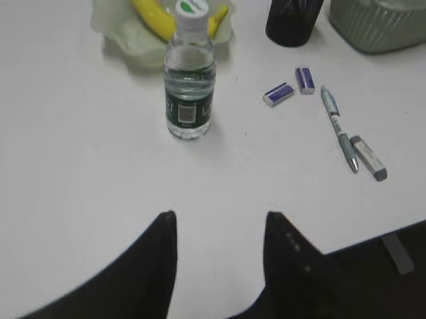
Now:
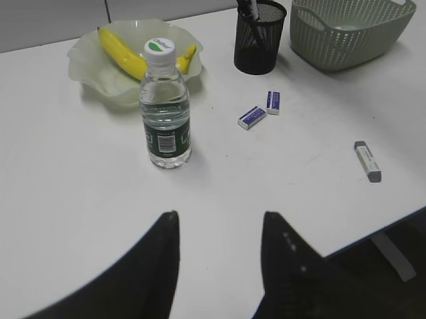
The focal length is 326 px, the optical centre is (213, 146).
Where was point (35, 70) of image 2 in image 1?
[56, 15]
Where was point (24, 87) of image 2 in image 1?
[44, 33]
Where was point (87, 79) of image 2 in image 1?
[109, 32]
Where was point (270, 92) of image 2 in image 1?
[299, 68]
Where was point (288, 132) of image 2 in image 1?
[314, 114]
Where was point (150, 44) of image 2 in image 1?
[182, 4]
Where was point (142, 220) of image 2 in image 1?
[153, 188]
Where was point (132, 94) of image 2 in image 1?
[156, 55]
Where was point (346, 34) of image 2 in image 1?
[394, 13]
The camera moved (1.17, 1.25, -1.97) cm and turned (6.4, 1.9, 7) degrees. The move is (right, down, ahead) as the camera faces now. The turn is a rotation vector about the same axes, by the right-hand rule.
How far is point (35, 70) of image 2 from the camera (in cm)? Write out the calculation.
Same point in image 1: (56, 15)
Lens distortion: small
With the camera's turn undone = (56, 15) rotated by (-6.4, -1.9, -7) degrees = (36, 74)
Shift in y = 74 - 70 = 4 px, too small to triangulate
Depth ≈ 57.7 cm
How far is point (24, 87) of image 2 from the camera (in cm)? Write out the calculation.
Same point in image 1: (44, 33)
Lens distortion: small
With the camera's turn undone = (44, 33) rotated by (-6.4, -1.9, -7) degrees = (25, 92)
Shift in y = 92 - 87 = 5 px, too small to triangulate
Depth ≈ 54.5 cm
